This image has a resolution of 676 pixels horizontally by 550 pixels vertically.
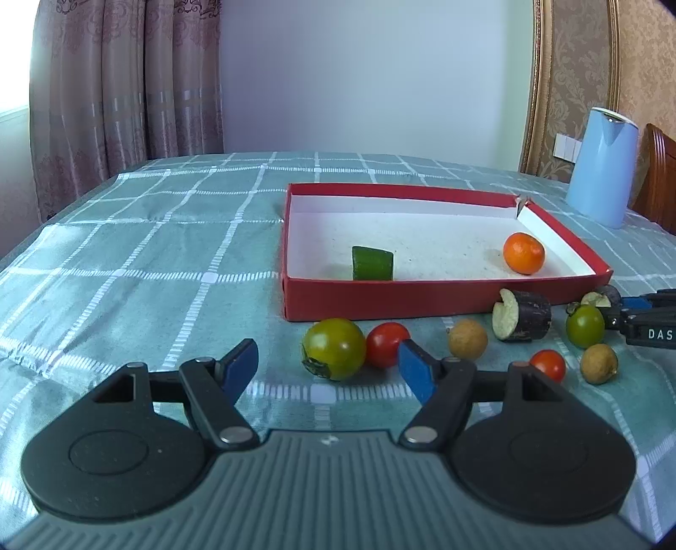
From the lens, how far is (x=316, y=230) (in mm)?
318

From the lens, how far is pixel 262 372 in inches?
6.52

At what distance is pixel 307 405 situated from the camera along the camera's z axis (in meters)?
0.150

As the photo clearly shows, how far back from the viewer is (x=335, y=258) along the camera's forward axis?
0.274 meters

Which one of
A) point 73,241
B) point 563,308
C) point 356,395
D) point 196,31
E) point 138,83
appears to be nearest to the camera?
point 356,395

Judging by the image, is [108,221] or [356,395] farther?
[108,221]

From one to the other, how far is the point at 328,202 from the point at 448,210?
0.151 metres

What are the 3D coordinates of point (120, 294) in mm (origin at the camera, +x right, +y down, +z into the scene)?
(-168, 21, 213)

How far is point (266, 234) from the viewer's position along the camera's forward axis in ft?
1.014

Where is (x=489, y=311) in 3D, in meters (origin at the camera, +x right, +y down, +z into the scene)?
(0.121, 0.032, 0.215)

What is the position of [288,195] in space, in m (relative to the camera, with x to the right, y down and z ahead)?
(-0.042, -0.074, 0.315)

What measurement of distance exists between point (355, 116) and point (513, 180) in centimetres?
70.0

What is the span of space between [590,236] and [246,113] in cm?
125.5

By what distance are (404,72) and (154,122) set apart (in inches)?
35.18

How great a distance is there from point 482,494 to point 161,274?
0.266 meters

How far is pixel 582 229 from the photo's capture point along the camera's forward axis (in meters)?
0.402

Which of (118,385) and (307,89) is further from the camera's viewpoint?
(307,89)

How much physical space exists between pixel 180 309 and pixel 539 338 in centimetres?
25.8

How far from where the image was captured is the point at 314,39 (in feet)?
3.172

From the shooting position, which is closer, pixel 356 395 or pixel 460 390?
pixel 460 390

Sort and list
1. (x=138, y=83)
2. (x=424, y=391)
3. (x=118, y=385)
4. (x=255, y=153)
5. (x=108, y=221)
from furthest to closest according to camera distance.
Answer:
(x=138, y=83), (x=255, y=153), (x=108, y=221), (x=424, y=391), (x=118, y=385)

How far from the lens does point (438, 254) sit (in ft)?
0.948

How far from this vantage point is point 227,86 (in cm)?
111.9
